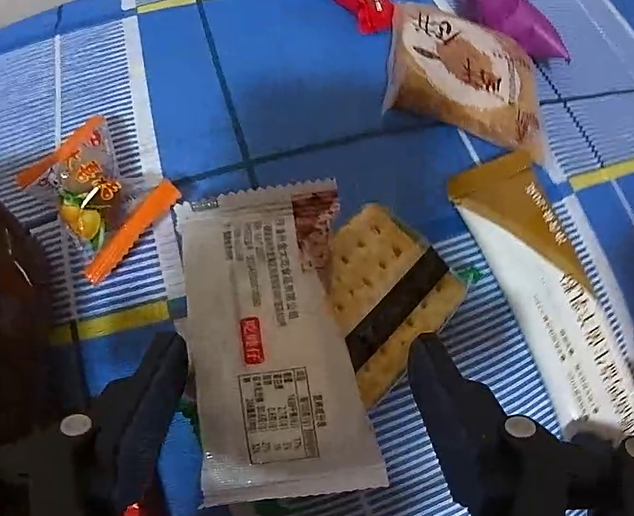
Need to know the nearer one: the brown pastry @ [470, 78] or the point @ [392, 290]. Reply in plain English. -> Going with the point @ [392, 290].
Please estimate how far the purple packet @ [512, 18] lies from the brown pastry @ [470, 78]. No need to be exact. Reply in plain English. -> Just about 6 cm.
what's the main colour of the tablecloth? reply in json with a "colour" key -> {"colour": "blue"}
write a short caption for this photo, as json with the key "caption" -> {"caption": "a robot gripper reaching over wrapped snacks on a checked tablecloth"}
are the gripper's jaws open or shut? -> the gripper's jaws are open.
